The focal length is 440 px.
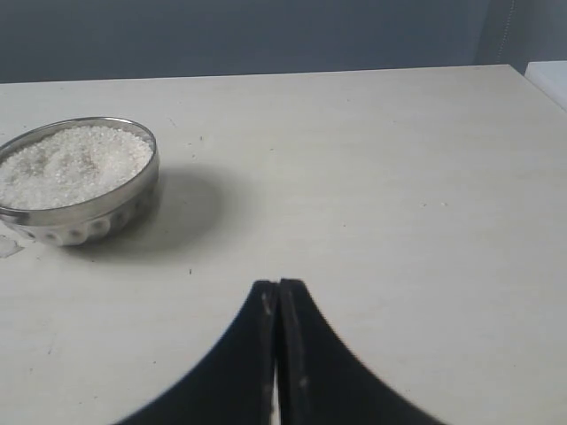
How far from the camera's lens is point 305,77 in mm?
634

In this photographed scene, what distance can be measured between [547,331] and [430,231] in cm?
11.2

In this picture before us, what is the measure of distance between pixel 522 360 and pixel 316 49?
2.354 feet

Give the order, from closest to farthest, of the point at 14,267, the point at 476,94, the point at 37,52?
the point at 14,267
the point at 476,94
the point at 37,52

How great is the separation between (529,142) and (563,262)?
183 mm

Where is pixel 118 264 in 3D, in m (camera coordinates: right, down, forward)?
(-0.132, 0.057, 0.355)

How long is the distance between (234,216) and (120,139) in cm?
12.6

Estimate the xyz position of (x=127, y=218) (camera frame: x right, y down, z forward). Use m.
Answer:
(-0.125, 0.019, 0.353)

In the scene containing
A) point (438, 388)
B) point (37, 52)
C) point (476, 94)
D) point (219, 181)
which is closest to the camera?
point (438, 388)

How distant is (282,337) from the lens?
0.093 metres

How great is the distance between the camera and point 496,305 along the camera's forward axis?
31.7 centimetres

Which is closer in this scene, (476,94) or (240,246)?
(240,246)

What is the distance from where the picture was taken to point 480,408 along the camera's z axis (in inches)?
10.21

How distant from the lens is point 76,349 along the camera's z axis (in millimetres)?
295

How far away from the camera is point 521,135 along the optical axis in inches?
19.54

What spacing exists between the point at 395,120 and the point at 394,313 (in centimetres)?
28.3

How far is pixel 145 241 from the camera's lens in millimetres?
375

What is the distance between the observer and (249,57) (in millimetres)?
869

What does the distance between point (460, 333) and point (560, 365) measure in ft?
0.199

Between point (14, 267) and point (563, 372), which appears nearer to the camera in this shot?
point (563, 372)

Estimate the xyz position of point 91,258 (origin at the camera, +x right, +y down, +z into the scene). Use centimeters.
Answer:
(-15.6, 5.3, 36.1)

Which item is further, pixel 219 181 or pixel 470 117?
pixel 470 117

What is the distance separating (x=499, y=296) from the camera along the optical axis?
32.3 cm
